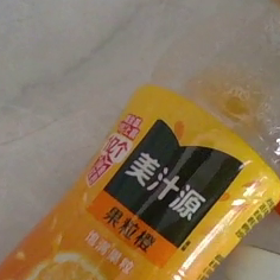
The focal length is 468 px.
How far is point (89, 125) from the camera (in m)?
0.194
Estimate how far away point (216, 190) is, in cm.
13.7
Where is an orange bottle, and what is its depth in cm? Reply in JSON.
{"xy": [135, 259], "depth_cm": 13.2}
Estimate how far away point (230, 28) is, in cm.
20.5
